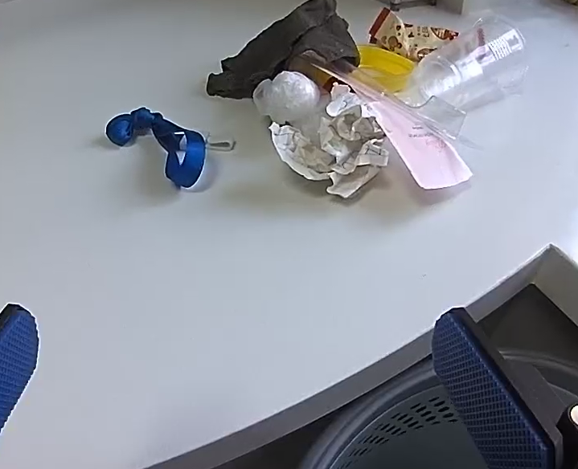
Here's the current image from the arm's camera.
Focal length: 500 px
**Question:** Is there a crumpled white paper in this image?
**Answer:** yep

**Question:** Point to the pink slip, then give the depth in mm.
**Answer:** column 425, row 149, 309 mm

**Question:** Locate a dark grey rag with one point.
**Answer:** column 293, row 41

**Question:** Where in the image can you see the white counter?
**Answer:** column 156, row 278

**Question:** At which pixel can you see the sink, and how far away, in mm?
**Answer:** not in the image

